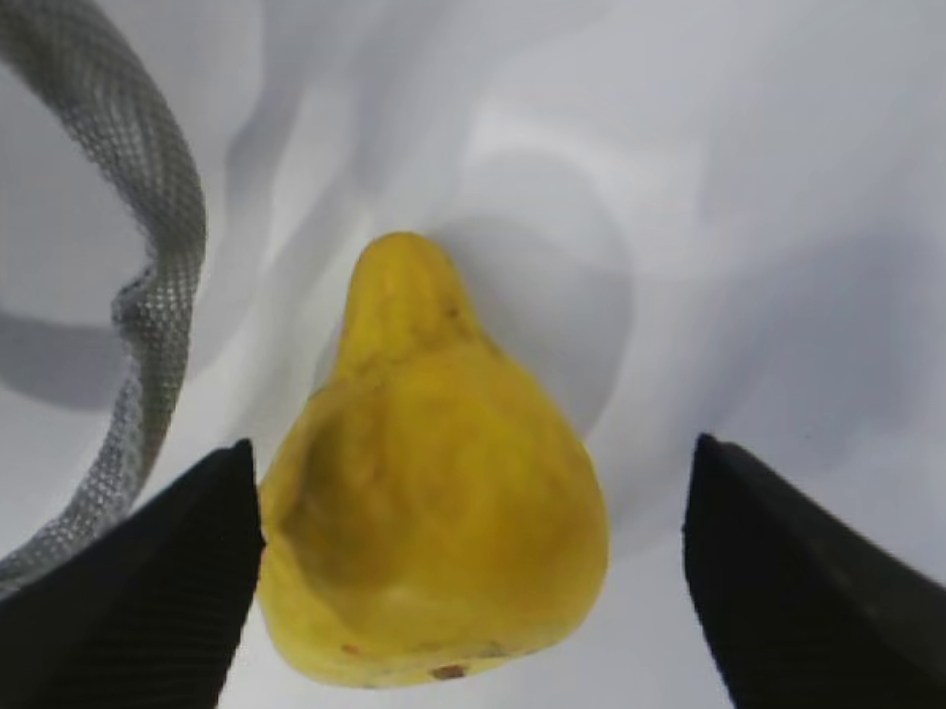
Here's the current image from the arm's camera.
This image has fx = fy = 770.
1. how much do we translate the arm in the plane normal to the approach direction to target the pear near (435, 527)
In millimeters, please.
left by 6, then down by 7
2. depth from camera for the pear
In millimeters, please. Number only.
125
